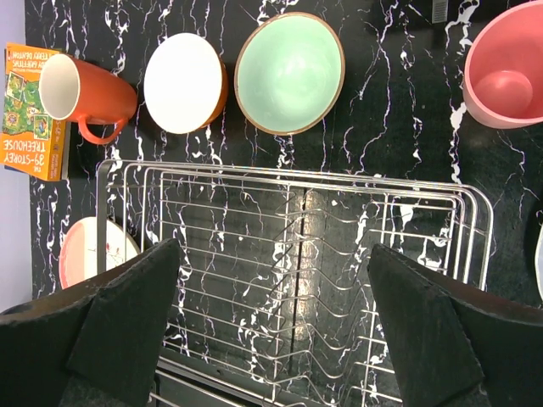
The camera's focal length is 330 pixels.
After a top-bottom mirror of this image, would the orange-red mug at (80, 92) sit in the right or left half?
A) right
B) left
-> B) left
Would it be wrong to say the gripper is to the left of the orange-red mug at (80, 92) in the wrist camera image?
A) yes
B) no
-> A) yes
